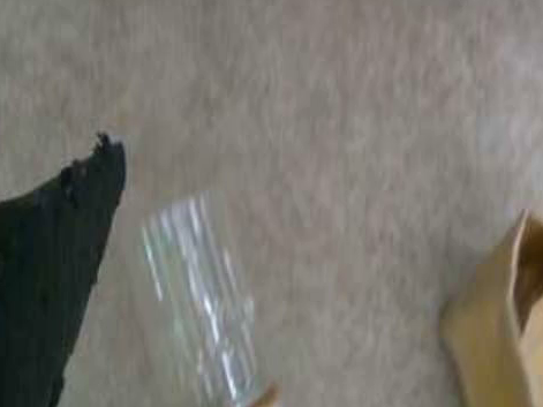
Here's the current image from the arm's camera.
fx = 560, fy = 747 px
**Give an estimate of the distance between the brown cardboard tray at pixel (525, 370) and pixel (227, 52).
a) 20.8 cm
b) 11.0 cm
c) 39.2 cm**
a) 20.8 cm

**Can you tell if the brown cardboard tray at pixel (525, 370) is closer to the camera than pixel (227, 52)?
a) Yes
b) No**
a) Yes

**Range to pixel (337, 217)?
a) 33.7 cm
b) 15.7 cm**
a) 33.7 cm

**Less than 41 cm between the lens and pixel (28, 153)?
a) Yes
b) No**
a) Yes

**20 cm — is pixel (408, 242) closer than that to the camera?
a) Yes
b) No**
b) No

